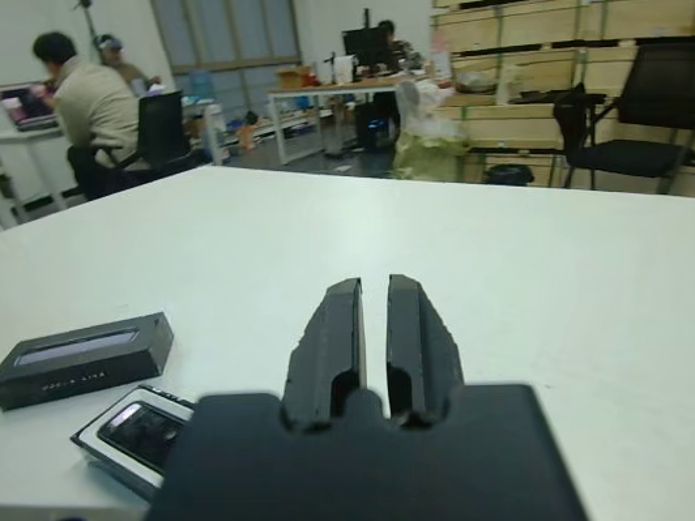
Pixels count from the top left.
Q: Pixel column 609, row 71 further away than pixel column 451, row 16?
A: nope
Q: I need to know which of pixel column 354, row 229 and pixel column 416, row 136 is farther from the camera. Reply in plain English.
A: When pixel column 354, row 229 and pixel column 416, row 136 are compared by camera distance, the farther is pixel column 416, row 136.
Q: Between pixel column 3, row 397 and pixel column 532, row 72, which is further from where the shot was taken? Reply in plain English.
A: Of pixel column 532, row 72 and pixel column 3, row 397, the more distant from the viewpoint is pixel column 532, row 72.
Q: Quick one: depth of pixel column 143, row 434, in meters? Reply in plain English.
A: Pixel column 143, row 434 sits 0.21 m from the camera.
